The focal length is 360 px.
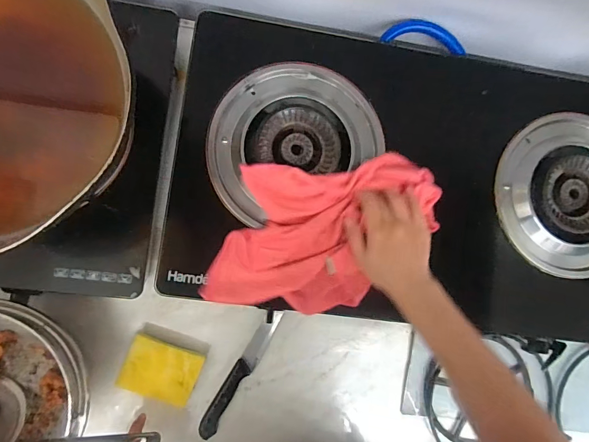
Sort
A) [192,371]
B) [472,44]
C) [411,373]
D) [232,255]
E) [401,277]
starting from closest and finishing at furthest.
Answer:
[401,277] → [232,255] → [192,371] → [411,373] → [472,44]

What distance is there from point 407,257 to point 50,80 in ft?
1.553

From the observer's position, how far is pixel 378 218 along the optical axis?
431 mm

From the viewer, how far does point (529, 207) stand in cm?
50.6

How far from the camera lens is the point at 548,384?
0.572 metres

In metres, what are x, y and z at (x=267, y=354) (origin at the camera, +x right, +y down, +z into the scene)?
(-0.040, 0.198, 0.543)

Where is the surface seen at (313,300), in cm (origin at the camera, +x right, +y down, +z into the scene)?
(2.4, 10.1, 45.9)

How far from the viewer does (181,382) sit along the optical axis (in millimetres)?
499

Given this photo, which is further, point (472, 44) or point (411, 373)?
point (472, 44)

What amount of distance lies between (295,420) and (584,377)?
459 millimetres

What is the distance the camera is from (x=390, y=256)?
41.7cm

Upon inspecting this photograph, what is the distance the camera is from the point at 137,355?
492 millimetres

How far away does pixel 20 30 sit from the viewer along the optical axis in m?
0.413

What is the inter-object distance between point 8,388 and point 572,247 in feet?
2.598

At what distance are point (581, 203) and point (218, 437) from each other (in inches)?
23.93

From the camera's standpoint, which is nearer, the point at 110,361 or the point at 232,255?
the point at 232,255

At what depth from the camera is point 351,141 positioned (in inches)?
19.03

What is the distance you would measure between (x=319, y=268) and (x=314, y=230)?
0.160 ft

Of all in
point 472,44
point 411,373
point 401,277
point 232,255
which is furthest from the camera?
point 472,44

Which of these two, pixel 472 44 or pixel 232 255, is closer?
pixel 232 255

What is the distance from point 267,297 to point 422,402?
0.301 meters

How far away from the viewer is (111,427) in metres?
0.518

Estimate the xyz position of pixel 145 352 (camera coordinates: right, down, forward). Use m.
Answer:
(-0.202, 0.178, 0.494)
